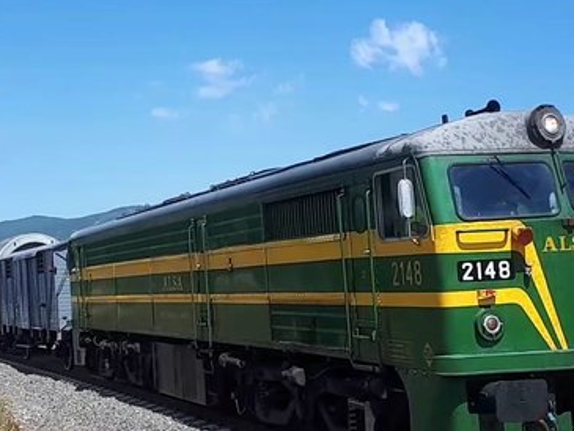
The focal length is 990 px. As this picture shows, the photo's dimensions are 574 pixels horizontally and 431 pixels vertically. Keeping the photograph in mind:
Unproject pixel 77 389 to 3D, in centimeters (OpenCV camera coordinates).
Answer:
(-440, 366, 2056)

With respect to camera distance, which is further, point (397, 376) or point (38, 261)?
point (38, 261)

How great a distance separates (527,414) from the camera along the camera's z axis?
330 inches

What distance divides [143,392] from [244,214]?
23.0ft

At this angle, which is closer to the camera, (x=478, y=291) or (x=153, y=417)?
(x=478, y=291)

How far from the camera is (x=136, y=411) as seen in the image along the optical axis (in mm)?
16587

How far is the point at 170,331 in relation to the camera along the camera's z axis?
16460 mm

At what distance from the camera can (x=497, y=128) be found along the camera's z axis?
950 centimetres

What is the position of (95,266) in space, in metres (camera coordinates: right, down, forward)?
(-4.20, 1.12, 21.49)

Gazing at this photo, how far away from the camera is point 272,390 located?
523 inches

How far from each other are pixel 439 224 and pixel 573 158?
167 centimetres

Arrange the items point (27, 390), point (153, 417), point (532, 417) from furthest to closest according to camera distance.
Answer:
point (27, 390) → point (153, 417) → point (532, 417)

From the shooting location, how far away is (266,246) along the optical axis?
12586mm

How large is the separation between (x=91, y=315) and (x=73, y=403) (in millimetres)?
3742

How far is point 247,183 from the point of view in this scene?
13857mm

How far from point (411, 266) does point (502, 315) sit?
937 mm

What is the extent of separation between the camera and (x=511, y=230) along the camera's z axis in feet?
29.5

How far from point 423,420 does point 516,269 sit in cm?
159

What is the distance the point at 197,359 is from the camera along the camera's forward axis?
15.6m

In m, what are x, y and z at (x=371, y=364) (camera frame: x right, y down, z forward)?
(0.86, 1.50, 10.04)

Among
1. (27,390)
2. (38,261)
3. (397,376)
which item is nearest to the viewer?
(397,376)

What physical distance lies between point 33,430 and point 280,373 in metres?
4.71

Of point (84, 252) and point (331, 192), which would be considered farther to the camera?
point (84, 252)
